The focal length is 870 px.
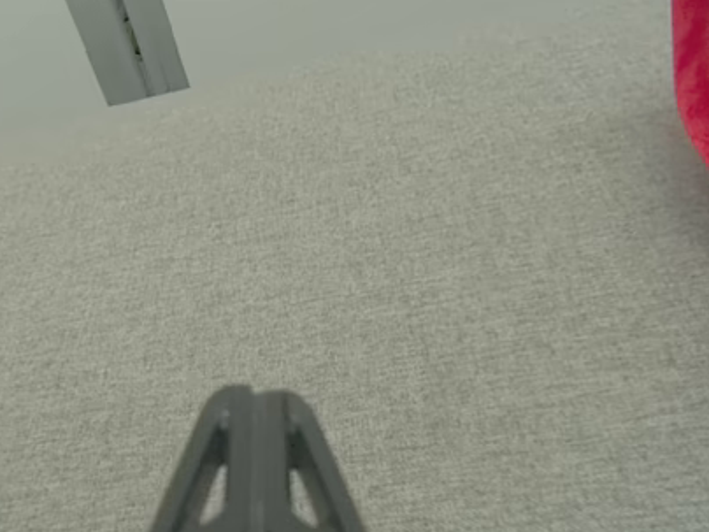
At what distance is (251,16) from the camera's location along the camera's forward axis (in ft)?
2.380

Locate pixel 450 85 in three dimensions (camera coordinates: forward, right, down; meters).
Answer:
(0.368, 0.038, -0.072)

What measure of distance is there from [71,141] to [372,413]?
254mm

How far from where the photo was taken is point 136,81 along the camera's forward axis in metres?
0.745

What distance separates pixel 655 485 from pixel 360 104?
0.718ft

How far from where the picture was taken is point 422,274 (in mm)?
261

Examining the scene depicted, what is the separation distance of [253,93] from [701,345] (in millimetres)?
251

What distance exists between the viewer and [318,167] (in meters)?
0.323

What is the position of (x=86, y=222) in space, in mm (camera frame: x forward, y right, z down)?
(325, -102, -17)

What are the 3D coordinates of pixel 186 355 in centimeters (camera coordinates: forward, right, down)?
(24.9, -4.8, 2.6)

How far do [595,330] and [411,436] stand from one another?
0.185ft

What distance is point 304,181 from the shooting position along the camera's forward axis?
31.8 centimetres

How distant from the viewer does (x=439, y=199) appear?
0.293 metres

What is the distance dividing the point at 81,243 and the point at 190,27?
1.493ft

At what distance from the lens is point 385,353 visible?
237 millimetres

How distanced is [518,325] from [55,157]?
0.803 feet

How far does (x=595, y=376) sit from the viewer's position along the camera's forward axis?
0.721 feet

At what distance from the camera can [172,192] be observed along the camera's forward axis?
1.089ft
